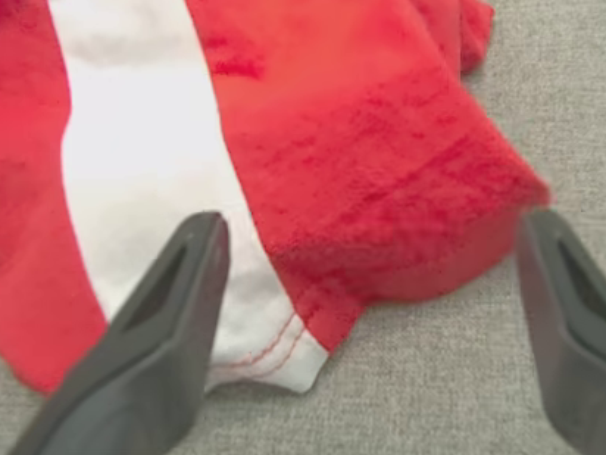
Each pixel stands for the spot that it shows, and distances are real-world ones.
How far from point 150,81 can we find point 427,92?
65 millimetres

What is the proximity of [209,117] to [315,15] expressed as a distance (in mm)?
41

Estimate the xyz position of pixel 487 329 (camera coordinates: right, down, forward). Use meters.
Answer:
(0.042, 0.023, 0.163)

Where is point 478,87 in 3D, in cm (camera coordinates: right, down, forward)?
(5.2, -4.1, 21.0)

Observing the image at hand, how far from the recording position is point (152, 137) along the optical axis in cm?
15.5

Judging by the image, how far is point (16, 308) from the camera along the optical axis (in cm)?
15.7

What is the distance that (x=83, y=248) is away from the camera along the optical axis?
149 mm

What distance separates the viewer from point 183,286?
9.2cm

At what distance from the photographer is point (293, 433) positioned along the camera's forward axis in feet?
0.524

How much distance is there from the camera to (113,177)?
15.1 centimetres

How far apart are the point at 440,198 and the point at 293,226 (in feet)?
0.103

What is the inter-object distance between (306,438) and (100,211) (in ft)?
0.211

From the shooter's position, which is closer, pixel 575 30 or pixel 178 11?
pixel 178 11

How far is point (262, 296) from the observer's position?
152mm

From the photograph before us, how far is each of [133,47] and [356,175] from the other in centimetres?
6.6

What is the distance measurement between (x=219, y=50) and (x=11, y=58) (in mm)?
51

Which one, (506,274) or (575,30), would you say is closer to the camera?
(506,274)

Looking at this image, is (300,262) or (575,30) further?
(575,30)

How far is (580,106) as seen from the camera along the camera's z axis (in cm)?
19.7

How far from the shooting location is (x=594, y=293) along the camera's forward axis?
8.4 centimetres

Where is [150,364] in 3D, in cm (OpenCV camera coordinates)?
(-1.6, 1.5, 8.1)
